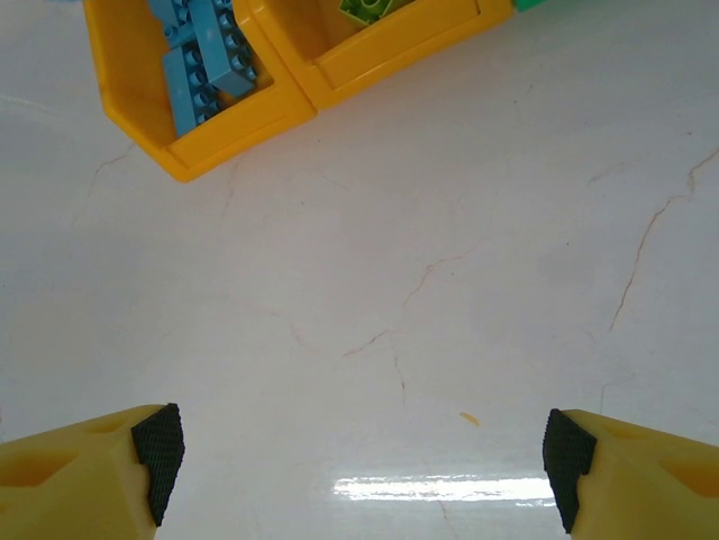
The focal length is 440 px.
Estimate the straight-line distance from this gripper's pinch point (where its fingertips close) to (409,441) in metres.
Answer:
0.201

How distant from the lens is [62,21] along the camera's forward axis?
418 millimetres

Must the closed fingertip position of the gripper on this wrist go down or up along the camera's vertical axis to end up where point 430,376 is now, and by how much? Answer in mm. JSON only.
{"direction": "down", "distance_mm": 32}

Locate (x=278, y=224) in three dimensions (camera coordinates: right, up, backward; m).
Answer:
(-0.057, 0.033, -0.317)

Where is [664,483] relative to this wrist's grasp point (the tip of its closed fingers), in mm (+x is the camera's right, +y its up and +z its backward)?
(42, 4, 32)

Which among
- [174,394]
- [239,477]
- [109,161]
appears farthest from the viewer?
[109,161]

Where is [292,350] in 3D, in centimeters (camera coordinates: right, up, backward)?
(-4.6, -5.7, -31.3)

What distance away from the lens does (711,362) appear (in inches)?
8.41

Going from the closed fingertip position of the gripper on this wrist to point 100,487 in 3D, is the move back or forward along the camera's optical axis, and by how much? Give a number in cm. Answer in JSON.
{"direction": "back", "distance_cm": 2.7}

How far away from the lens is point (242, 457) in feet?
1.091

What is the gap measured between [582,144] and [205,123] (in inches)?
9.01

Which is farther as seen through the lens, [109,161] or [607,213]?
[109,161]

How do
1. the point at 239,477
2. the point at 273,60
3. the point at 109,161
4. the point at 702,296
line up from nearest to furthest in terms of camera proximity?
the point at 702,296
the point at 273,60
the point at 239,477
the point at 109,161

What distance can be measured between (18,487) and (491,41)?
283 mm

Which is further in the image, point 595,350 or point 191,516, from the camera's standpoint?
point 191,516

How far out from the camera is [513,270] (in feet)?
0.824

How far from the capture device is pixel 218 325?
0.341m

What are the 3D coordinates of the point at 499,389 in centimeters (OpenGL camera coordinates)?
(8.2, -6.9, -25.5)

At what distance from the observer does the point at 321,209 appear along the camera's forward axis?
303 mm

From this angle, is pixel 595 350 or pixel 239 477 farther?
pixel 239 477

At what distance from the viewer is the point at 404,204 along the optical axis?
0.912 feet

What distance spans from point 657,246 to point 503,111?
4.29 inches

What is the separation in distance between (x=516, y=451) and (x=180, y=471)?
0.875ft

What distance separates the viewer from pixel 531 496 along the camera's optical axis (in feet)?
0.814

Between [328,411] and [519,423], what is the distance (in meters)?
0.124

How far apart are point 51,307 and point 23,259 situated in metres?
0.067

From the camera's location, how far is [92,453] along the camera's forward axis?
6.9cm
